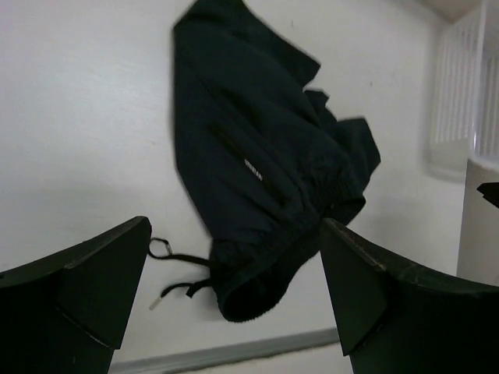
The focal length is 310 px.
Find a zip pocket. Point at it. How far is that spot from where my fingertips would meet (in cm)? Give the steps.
Where the fingertips would meet: at (232, 224), depth ~ 14.9 cm
Zip pocket: at (235, 149), depth ~ 43.8 cm
Forward = object depth - fingertip depth = 43.8 - 14.9 = 28.9 cm
Right of the fingertips ~ -0.7 cm
Down from the fingertips ~ -7.4 cm
Straight-line distance = sqrt(forward**2 + right**2 + down**2) = sqrt(28.9**2 + (-0.7)**2 + (-7.4)**2) = 29.8 cm
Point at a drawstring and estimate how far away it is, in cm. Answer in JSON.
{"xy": [196, 286], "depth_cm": 41.9}
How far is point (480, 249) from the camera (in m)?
0.800
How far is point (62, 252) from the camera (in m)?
0.098
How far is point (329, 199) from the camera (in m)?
0.515
